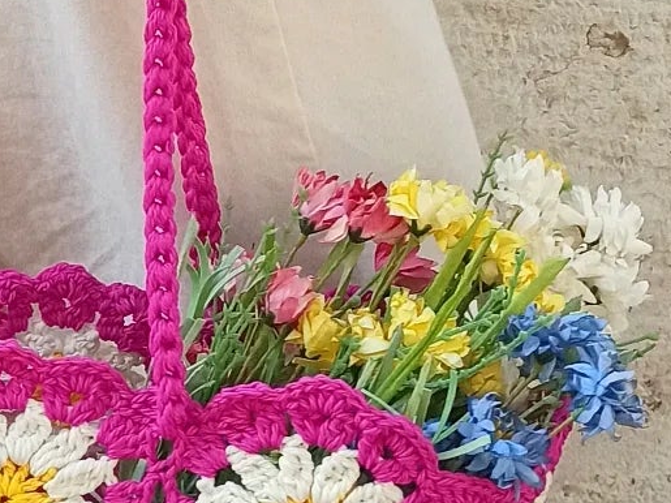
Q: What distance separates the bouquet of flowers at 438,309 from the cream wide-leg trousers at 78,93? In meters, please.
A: 0.233 meters
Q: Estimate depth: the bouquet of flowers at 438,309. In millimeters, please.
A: 1164 millimeters
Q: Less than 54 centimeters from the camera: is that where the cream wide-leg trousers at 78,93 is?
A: No
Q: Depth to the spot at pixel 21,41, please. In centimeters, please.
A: 130.6 centimeters
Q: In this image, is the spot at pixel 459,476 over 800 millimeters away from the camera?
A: Yes
